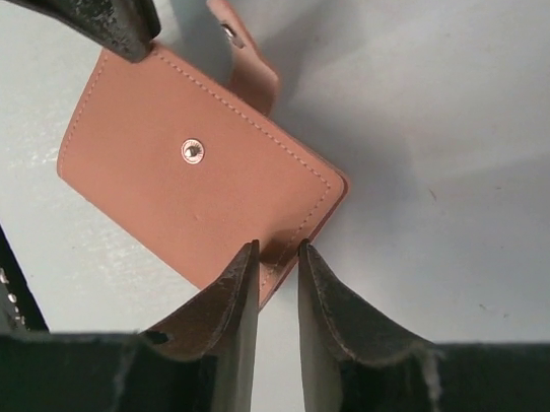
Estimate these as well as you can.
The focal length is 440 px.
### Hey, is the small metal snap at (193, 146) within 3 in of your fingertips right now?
yes

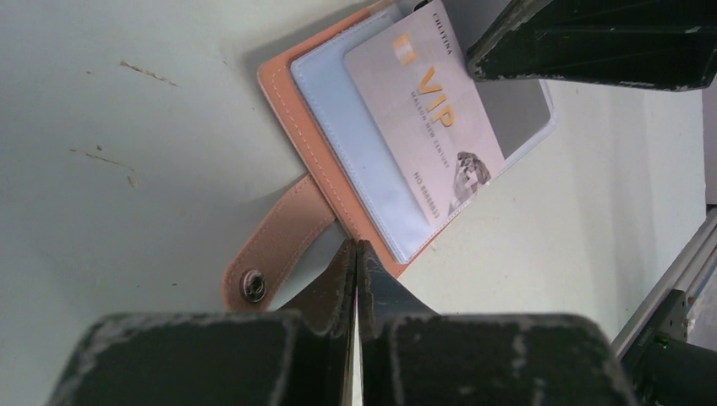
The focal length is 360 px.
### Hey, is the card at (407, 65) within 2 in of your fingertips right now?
no

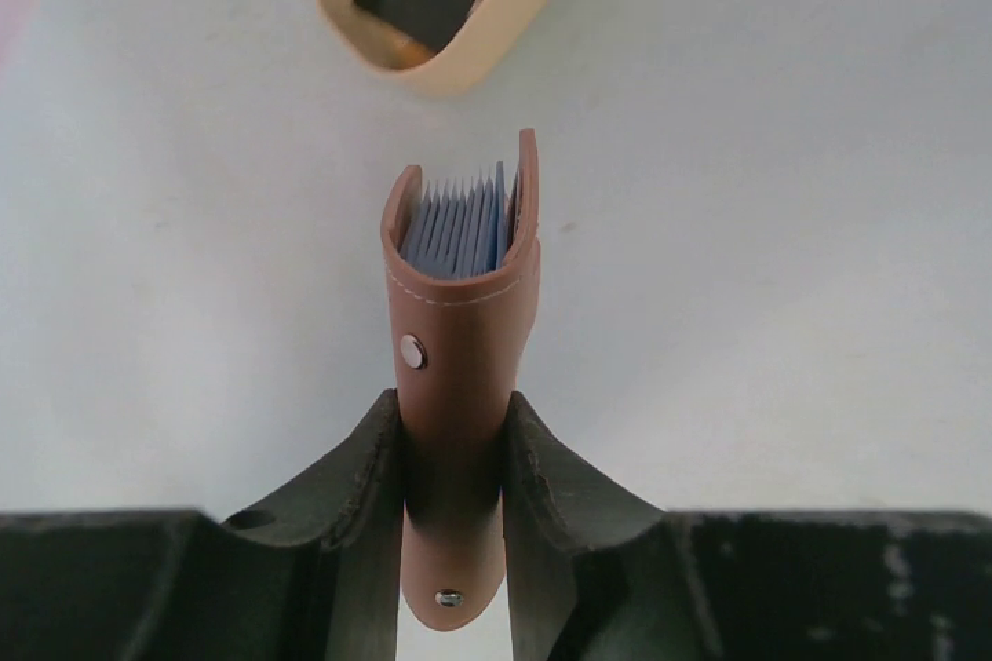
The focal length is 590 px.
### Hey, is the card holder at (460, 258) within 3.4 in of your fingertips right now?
yes

